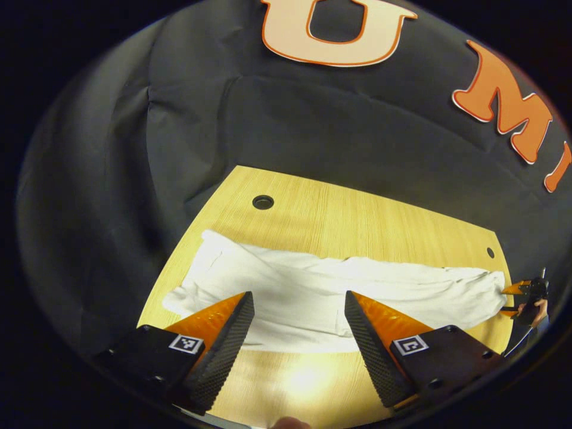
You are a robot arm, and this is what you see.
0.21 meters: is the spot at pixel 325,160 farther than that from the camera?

yes

